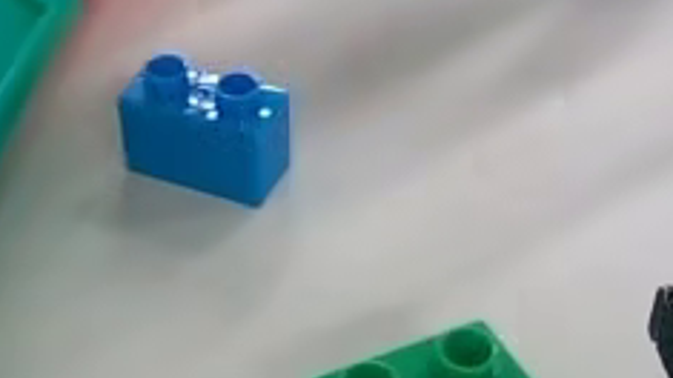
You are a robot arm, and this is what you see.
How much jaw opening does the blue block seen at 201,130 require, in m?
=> 0.025m
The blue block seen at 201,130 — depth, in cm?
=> 23.2cm
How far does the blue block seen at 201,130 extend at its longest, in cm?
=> 3.7cm
